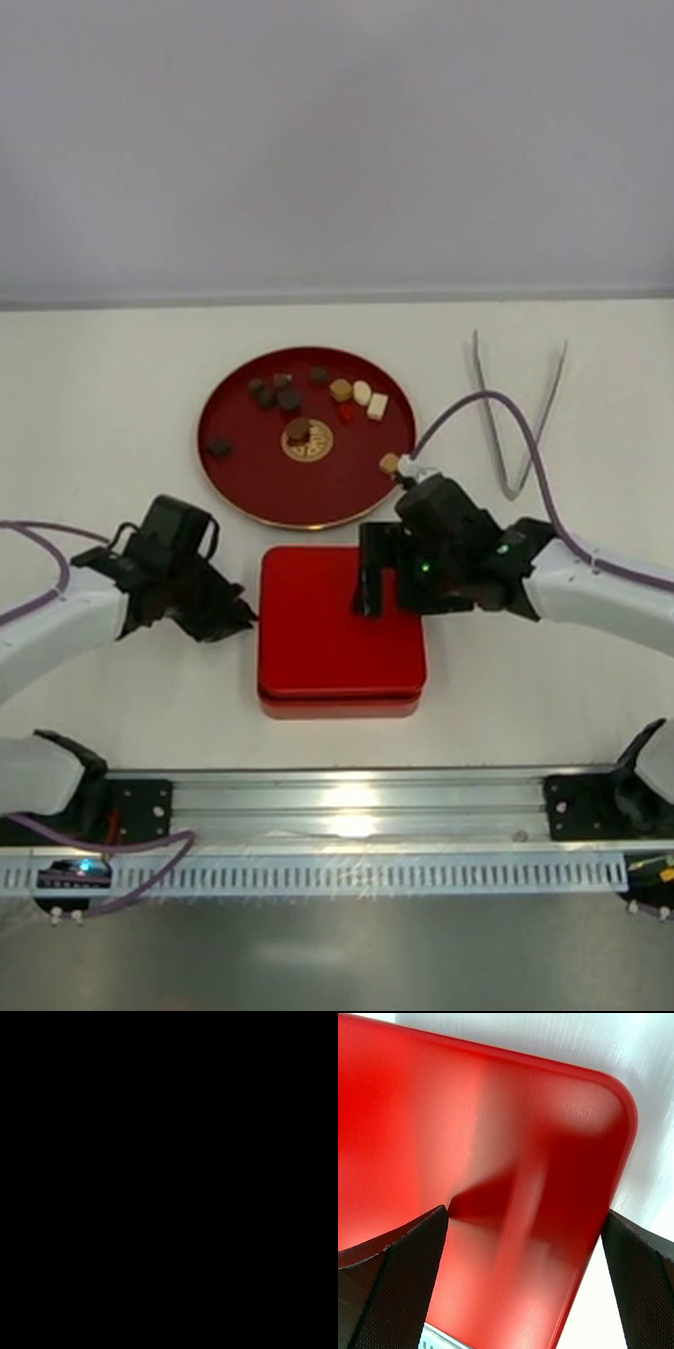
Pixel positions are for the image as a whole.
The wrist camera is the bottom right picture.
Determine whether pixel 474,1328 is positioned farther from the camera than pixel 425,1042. Yes.
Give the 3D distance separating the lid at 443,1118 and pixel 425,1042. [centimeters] About 3.6 centimetres.
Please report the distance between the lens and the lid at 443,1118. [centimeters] About 14.0 centimetres.
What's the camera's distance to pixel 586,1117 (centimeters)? About 11.5 centimetres.
